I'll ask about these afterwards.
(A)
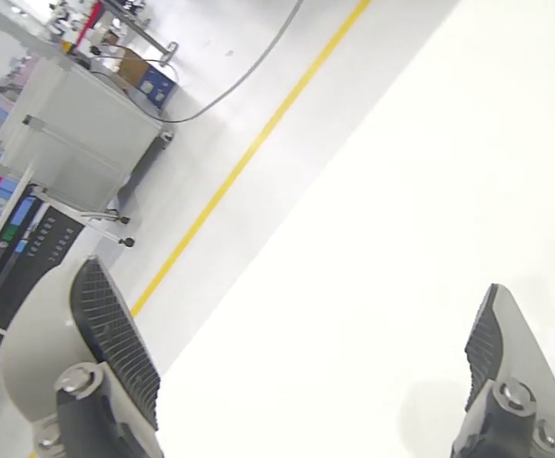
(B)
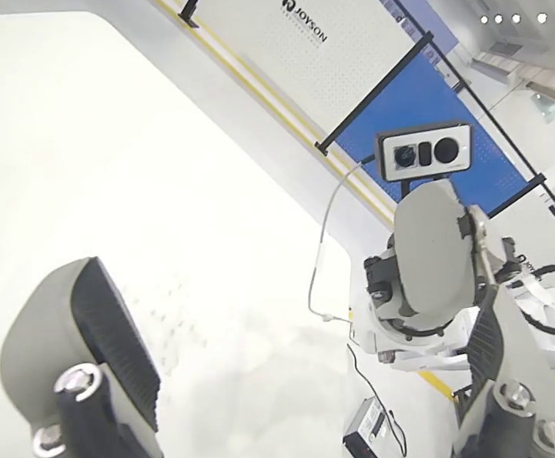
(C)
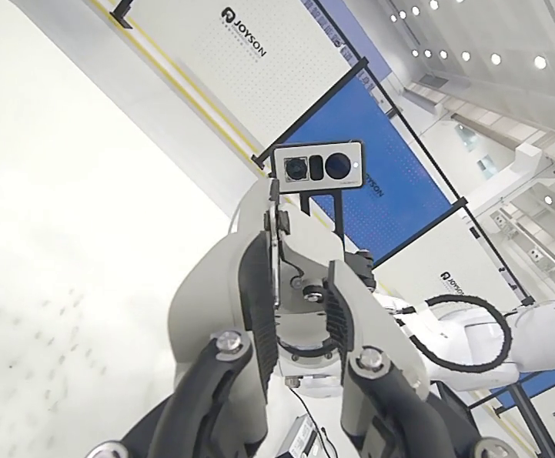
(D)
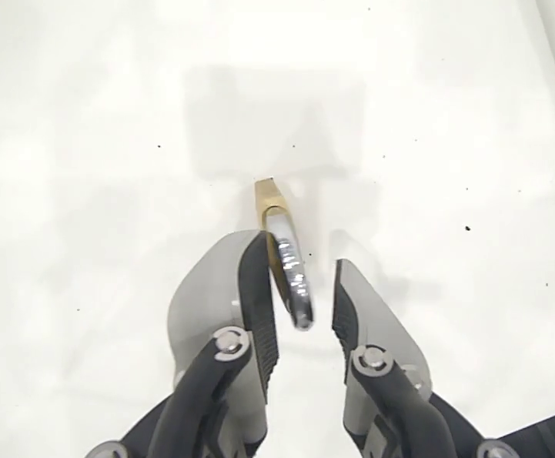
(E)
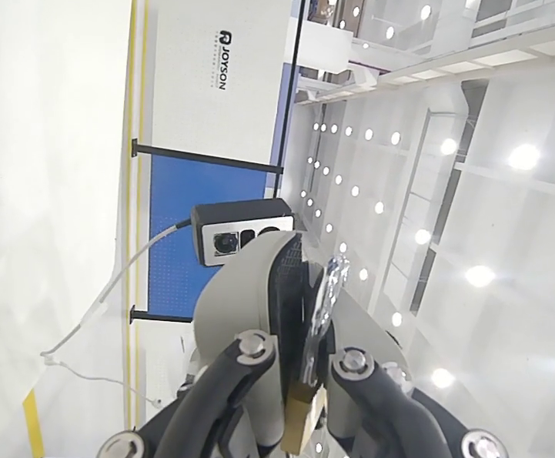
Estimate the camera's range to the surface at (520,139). Its depth is about 7.04 m.
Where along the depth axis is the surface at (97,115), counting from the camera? Depth: 0.47 m.
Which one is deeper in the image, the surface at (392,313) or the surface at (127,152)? The surface at (392,313) is further.
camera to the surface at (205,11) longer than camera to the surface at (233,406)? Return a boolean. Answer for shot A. true
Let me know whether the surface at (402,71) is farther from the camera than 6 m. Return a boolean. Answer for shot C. true
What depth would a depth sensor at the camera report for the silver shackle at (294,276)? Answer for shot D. About 0.10 m from the camera.
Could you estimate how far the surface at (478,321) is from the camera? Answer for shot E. 7.48 m or so.
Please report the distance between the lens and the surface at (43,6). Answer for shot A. 6.53 m.
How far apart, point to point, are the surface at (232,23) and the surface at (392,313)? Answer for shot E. They're about 9.56 m apart.
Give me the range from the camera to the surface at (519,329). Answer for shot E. Approximately 6.48 m.
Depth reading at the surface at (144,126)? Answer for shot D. Roughly 0.15 m from the viewpoint.
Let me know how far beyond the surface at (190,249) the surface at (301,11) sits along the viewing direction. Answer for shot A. It's 0.33 m farther away.
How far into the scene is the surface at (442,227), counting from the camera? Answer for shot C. I'd say 3.19 m.
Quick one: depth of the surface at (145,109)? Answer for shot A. The camera is 3.22 m from the surface at (145,109).
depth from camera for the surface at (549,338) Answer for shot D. The depth is 0.18 m.
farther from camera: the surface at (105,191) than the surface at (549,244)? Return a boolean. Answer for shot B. false
